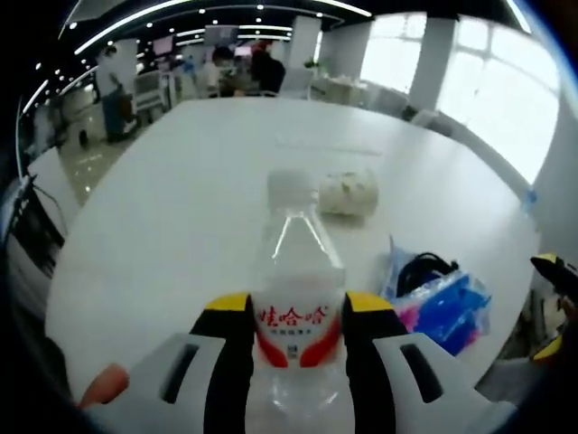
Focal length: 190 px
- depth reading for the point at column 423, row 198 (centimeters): 36.7
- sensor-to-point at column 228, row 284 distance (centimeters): 18.7
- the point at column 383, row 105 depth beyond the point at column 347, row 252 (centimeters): 184.4
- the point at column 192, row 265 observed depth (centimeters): 19.4
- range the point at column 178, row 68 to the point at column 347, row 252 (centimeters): 382.9
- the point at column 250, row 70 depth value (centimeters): 206.7
